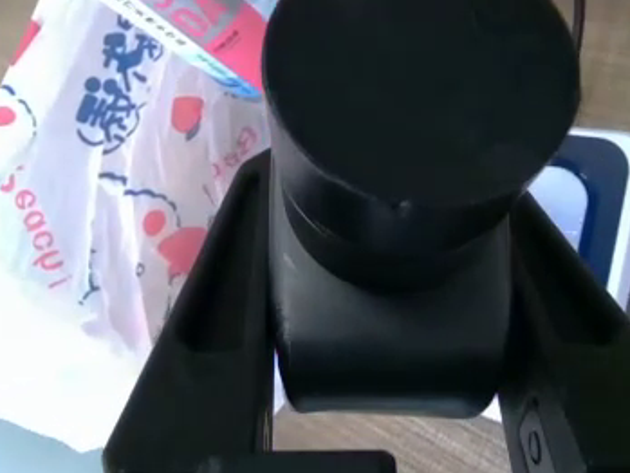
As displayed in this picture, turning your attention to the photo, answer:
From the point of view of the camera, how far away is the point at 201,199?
1.253ft

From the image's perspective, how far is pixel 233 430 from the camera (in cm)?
7.4

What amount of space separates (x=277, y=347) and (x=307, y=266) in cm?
1.4

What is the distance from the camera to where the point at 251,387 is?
0.079 meters

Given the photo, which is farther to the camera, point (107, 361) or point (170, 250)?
point (170, 250)

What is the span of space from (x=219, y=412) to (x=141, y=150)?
332mm

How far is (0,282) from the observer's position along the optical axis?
0.986 ft

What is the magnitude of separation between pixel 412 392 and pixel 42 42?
0.290m

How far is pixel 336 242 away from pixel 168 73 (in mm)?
344

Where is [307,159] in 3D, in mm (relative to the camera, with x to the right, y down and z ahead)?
(-1, -8, 57)

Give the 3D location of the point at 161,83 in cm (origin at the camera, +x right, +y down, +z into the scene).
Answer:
(-10.1, -10.0, 38.3)

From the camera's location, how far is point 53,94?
303 mm

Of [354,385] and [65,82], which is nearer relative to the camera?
[354,385]

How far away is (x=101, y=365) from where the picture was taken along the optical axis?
1.039ft

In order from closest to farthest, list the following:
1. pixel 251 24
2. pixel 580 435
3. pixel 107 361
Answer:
pixel 580 435, pixel 251 24, pixel 107 361

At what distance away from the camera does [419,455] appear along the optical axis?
0.271 m

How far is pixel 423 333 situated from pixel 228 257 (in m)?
0.035

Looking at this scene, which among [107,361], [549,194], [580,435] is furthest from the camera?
[107,361]

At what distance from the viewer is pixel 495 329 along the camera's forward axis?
0.086 meters

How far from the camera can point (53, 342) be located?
1.041 feet

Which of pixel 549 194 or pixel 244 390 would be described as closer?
pixel 244 390

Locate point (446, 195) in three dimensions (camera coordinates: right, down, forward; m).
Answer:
(0.012, -0.004, 0.056)

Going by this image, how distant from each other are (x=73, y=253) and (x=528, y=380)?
0.322m
